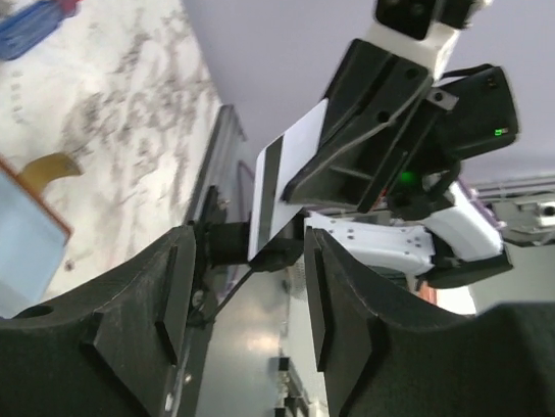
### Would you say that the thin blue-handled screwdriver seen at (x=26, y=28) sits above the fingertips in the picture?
Yes.

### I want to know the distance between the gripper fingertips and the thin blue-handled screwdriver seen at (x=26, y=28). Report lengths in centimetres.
25.9 cm.

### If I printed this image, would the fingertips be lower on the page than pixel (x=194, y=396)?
No.

